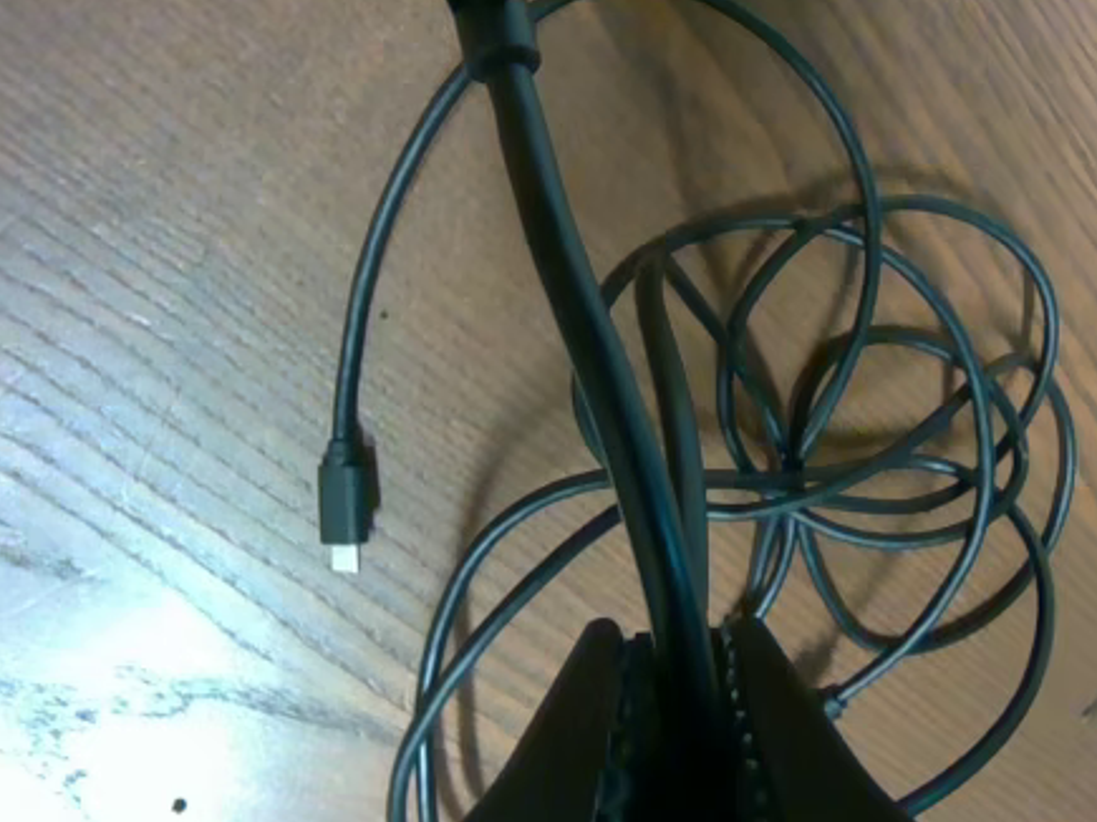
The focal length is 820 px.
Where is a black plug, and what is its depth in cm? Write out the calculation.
Pixel: (349, 480)
Endpoints: (348, 439), (348, 571)
Size in the image = 571 - 439 = 132 px
True size ≈ 3.5 cm
Distance from the camera = focal length * true size / size in the image = 820 * 3.5 / 132 = 21.7 cm
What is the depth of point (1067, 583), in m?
0.311
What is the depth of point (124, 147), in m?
0.179
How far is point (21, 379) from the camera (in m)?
0.179
